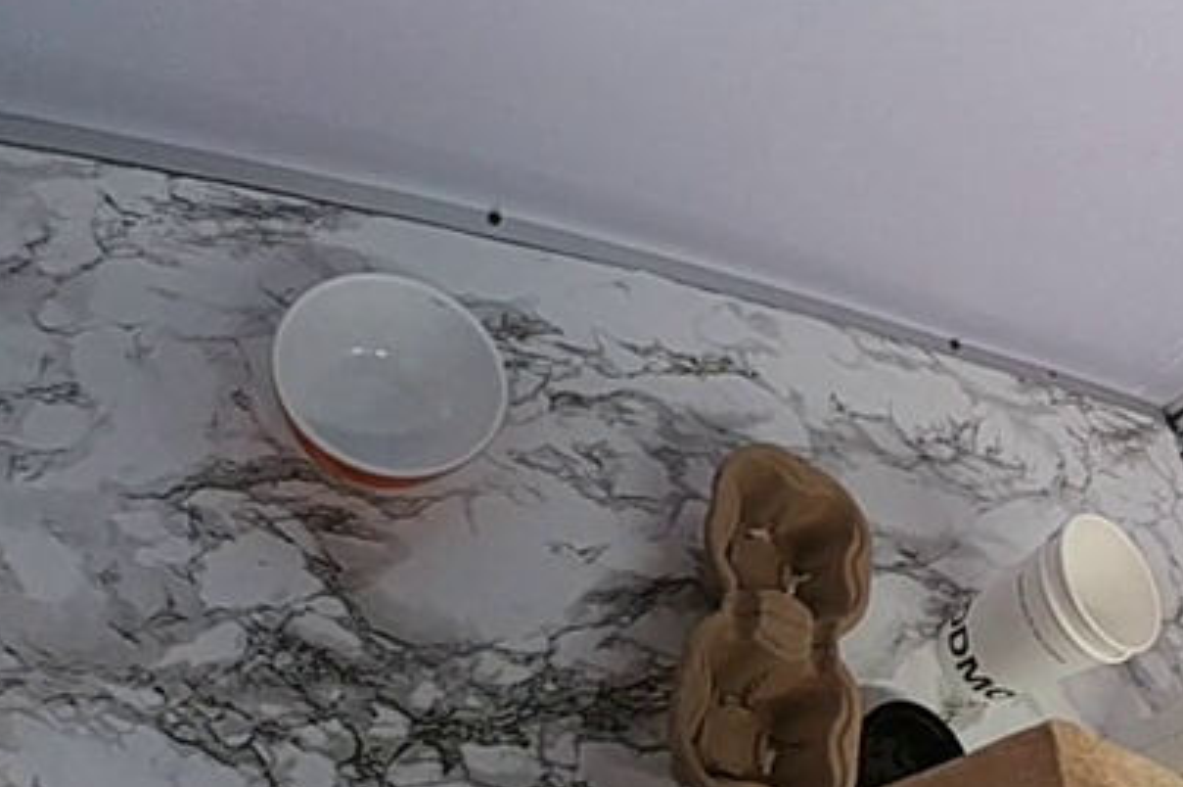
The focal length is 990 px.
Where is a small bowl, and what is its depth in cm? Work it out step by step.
Position in the image: (383, 365)
Opposite edges: (292, 424), (484, 328)
Size in pixels = √((484 − 292)² + (424 − 328)²) = 215 px
Actual size ≈ 10.8 cm
Depth = focal length × actual size ÷ size in pixels = 990 × 10.8 ÷ 215 = 49.7 cm
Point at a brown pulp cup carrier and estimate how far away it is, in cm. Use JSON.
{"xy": [761, 717], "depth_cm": 51.7}
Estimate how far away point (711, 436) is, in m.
0.62
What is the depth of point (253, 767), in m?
0.39
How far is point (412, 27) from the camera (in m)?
0.51
